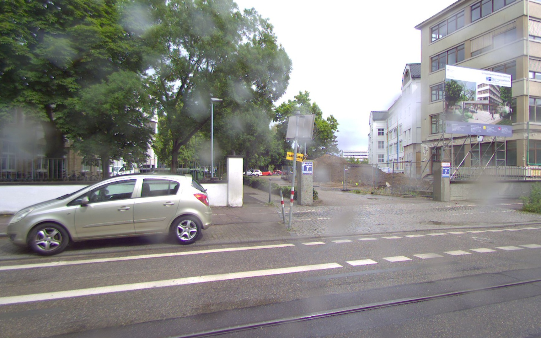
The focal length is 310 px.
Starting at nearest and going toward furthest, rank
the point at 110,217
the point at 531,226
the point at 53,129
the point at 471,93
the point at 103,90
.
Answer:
1. the point at 110,217
2. the point at 531,226
3. the point at 103,90
4. the point at 471,93
5. the point at 53,129

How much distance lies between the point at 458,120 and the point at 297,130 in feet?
40.1

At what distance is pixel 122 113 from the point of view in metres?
16.4

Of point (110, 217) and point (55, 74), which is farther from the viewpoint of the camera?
point (55, 74)

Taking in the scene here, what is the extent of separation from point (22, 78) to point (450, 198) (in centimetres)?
2287

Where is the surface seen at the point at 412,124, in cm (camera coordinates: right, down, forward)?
(2480, -741, 5331)

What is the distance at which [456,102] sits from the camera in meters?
16.3

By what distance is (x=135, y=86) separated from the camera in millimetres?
15558

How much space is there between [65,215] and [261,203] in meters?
7.37

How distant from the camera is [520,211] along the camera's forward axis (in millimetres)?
12106

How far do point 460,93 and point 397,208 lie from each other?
8710 millimetres

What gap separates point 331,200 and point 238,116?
7.15 metres

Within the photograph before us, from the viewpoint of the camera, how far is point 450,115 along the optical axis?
16201 mm

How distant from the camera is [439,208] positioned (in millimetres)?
12495

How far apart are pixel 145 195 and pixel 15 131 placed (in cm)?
2599

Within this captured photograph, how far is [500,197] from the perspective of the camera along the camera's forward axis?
16.0 metres

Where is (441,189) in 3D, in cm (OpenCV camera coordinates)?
(847, 98, 1520)

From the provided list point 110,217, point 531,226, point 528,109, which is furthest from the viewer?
point 528,109

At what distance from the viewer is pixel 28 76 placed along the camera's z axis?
16.1 meters

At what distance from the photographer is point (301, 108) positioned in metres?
40.4

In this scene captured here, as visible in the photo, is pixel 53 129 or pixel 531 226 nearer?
pixel 531 226

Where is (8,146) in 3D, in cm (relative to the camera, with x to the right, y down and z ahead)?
(-2088, -175, 2496)

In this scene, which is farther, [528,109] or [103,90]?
[528,109]
